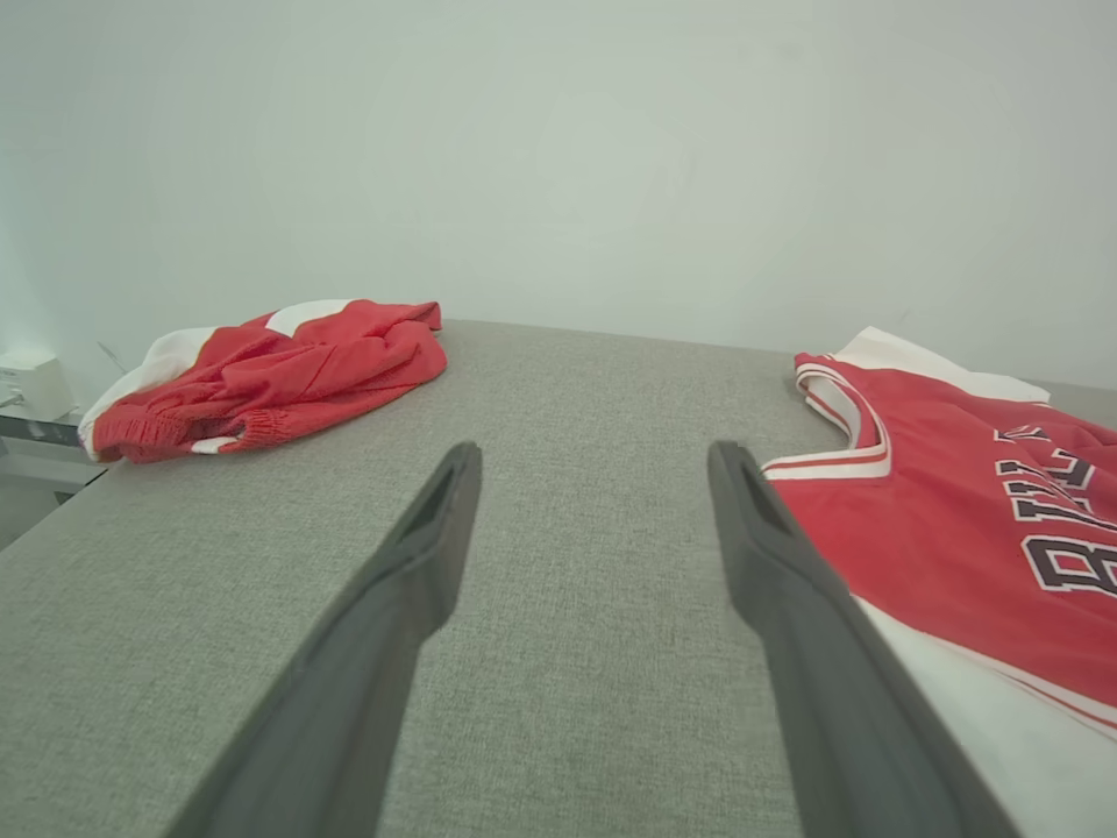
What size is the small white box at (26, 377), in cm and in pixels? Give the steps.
Actual span ~ 10.2 cm
Endpoints: (16, 350), (42, 420)
Apparent span = sqrt((42 - 16)**2 + (420 - 350)**2) = 75 px
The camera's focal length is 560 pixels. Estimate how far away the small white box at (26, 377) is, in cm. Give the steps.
Distance from the camera = focal length * actual span / apparent span = 560 * 10.2 / 75 = 76.2 cm
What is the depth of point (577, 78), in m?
0.552
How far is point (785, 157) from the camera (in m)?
0.566
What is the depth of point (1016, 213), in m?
0.566
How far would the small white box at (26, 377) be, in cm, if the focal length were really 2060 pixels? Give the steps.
Distance from the camera = focal length * actual span / apparent span = 2060 * 10.2 / 75 = 280.2 cm
